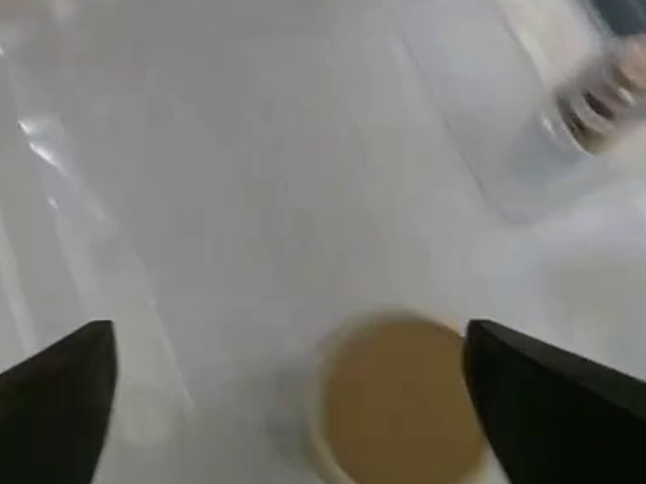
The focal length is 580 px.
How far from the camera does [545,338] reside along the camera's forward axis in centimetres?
31.0

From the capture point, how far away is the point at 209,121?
31.8 centimetres

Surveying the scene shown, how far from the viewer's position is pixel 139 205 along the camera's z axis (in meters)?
0.29

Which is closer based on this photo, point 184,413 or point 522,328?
point 184,413

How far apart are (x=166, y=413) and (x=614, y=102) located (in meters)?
0.26

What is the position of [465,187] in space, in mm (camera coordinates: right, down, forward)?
(76, -30, 332)

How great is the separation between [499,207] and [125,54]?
0.23 m

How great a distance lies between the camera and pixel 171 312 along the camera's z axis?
278 millimetres

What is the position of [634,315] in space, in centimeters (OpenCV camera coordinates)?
(15.9, 3.8, 32.3)

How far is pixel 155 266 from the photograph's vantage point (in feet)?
0.94

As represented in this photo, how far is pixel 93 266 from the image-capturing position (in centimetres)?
27.8

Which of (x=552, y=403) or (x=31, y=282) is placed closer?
(x=552, y=403)

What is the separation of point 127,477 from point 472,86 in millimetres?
285

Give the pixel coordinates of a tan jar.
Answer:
(397, 408)

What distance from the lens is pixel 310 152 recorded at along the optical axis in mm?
323

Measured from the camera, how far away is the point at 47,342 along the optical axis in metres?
0.26

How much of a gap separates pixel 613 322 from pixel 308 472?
0.17m
